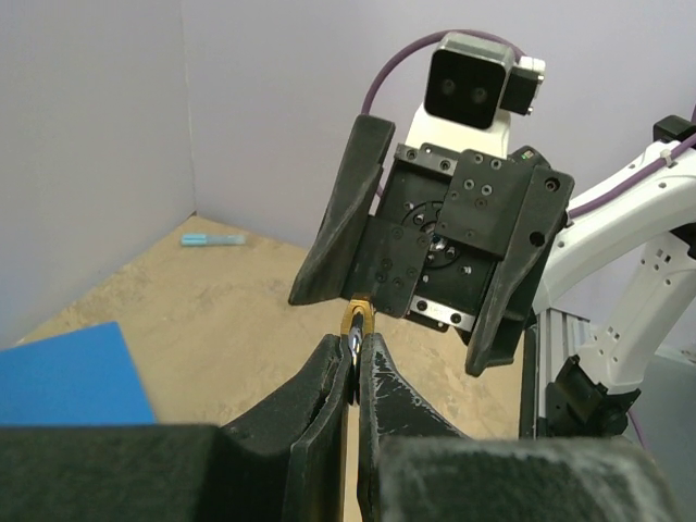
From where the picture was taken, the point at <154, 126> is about 84 centimetres away.
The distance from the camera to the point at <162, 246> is 91 centimetres.
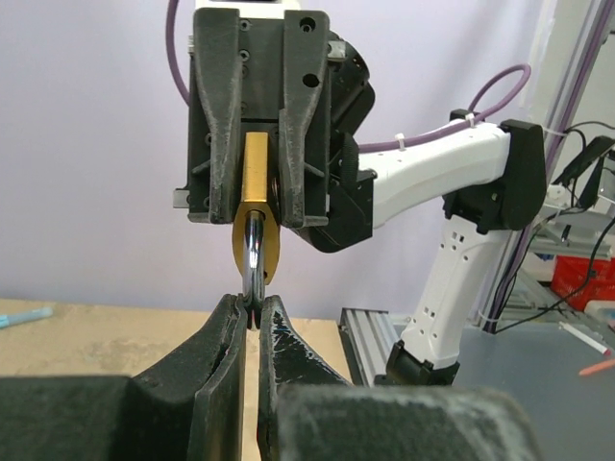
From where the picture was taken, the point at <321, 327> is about 84 centimetres away.
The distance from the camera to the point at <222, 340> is 10 centimetres.
